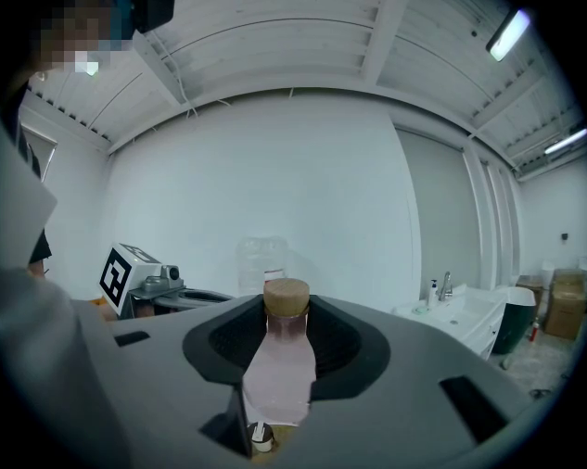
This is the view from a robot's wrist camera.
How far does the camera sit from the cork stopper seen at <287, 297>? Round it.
approx. 0.09 meters
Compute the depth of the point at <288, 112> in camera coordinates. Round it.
approx. 0.98 meters
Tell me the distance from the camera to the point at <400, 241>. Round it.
approx. 0.87 meters
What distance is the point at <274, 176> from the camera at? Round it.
approx. 0.93 meters
